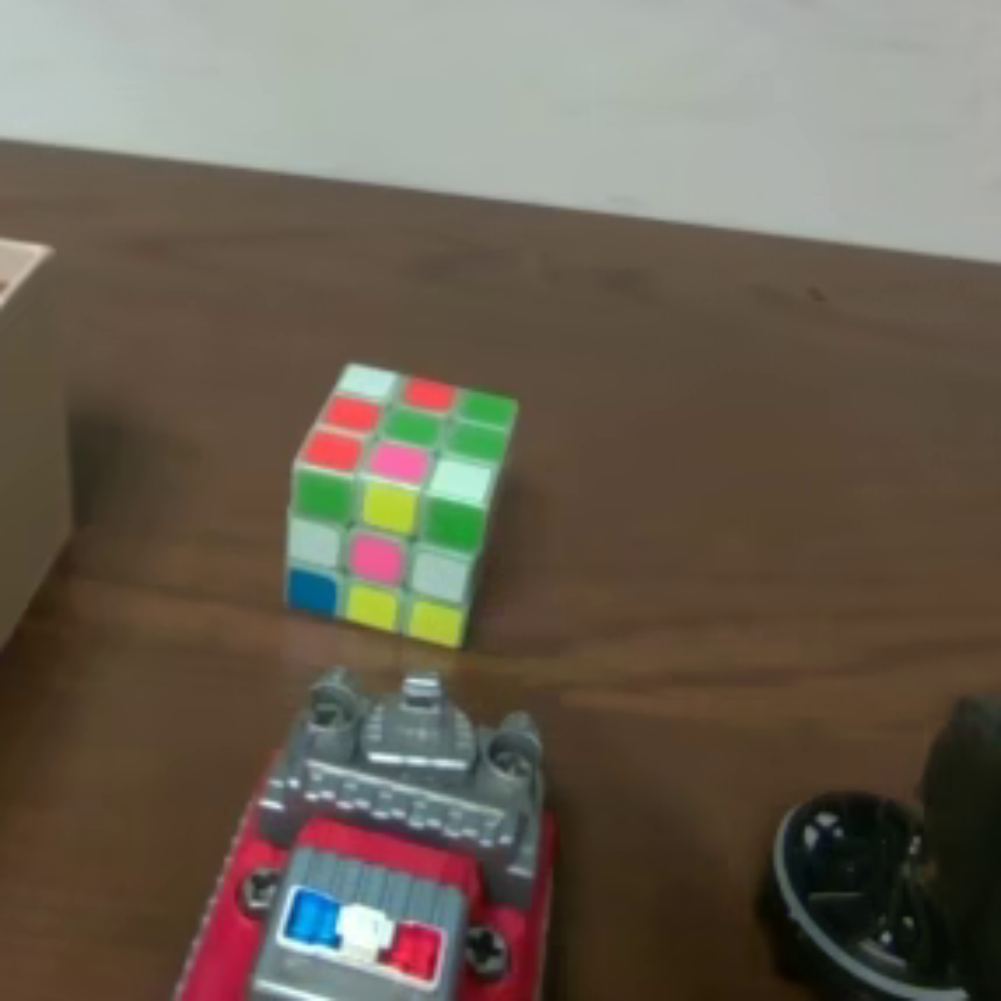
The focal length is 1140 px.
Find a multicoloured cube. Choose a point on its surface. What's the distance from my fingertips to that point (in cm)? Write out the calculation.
Where the fingertips would meet: pixel (378, 783), depth ≈ 9.5 cm
Multicoloured cube: pixel (404, 456), depth ≈ 31.9 cm
Ahead = object depth − fingertip depth = 31.9 − 9.5 = 22.4 cm
Right of the fingertips ≈ 0.7 cm
Down from the fingertips ≈ -0.9 cm
Total distance = √(ahead² + right² + down²) = √(22.4² + 0.7² + (-0.9)²) = 22.4 cm
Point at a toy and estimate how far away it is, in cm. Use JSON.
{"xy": [386, 873], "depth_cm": 18.2}
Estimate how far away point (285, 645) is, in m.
0.332
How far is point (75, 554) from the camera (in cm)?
35.5
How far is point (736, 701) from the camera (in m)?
0.330
